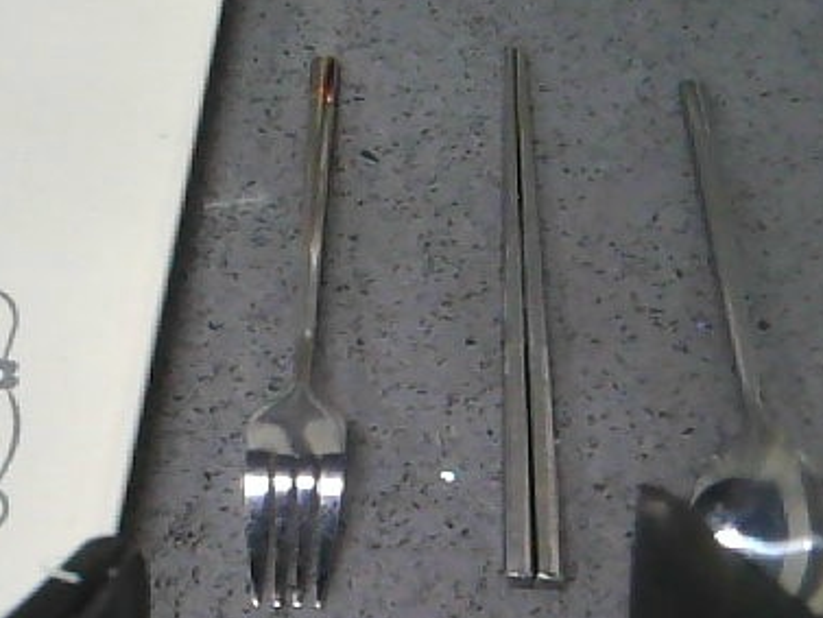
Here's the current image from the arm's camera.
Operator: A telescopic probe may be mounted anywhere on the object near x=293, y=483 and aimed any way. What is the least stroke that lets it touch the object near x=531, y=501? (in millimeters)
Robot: 39
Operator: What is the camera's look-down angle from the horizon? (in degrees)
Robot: 54
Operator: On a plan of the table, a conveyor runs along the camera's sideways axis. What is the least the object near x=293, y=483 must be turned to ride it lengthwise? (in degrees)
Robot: 88
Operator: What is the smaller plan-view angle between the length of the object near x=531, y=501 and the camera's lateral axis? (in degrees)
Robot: 87
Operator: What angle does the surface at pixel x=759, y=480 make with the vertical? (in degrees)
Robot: 87
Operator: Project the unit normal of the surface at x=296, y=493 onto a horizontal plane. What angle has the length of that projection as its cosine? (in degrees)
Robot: 81
